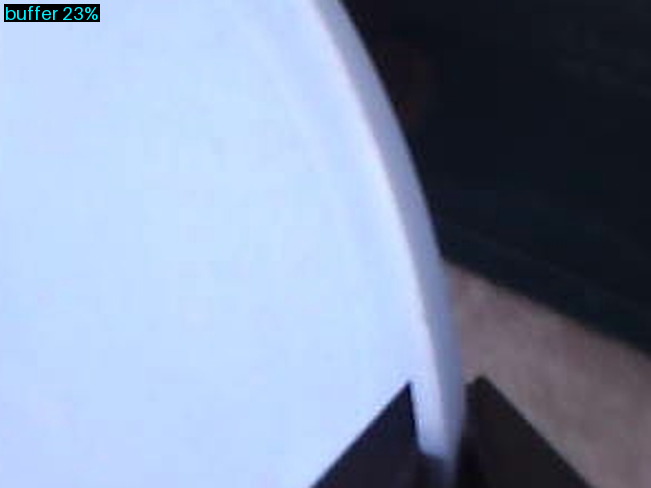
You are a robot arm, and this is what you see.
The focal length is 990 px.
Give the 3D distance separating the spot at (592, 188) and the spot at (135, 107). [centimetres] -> 15.9 centimeters or so.
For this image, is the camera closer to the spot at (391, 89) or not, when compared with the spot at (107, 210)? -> No
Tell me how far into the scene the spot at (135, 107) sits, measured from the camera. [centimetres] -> 15.7 centimeters, roughly.
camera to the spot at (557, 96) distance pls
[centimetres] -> Somewhere near 28.6 centimeters.
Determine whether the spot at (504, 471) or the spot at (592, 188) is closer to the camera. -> The spot at (504, 471), by the look of it.
